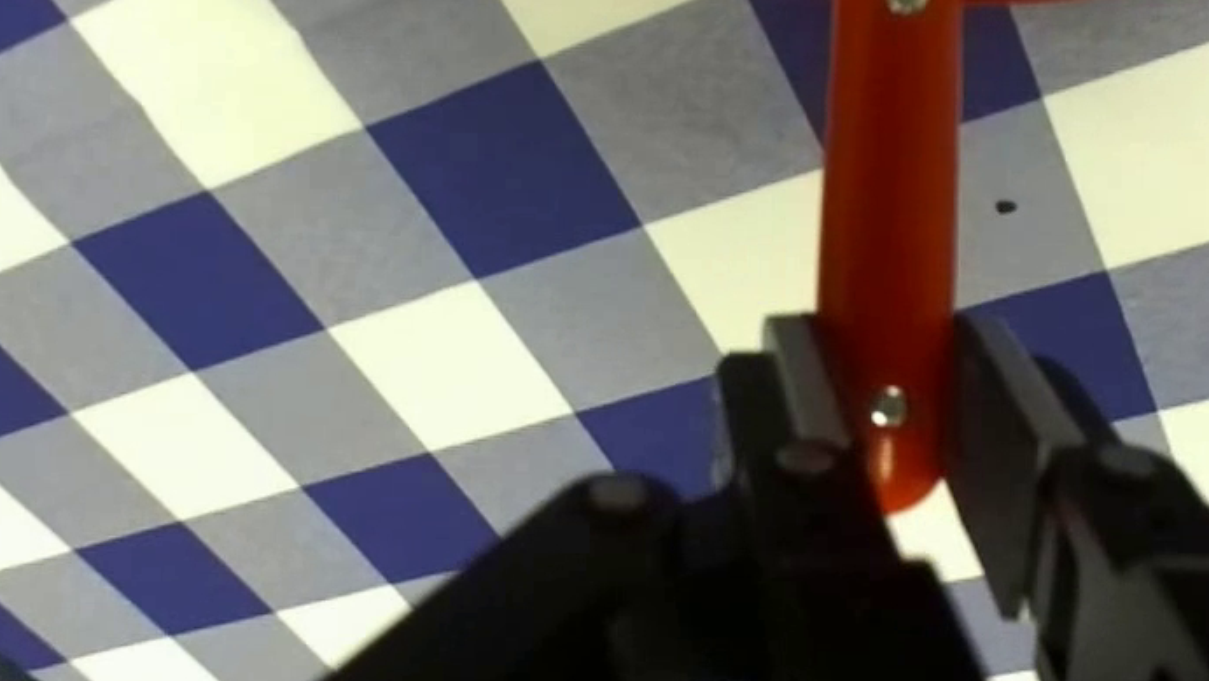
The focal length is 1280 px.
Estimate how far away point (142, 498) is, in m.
0.35
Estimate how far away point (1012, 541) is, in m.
0.14
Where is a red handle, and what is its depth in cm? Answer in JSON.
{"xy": [898, 46], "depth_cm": 15.3}
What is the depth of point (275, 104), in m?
0.26
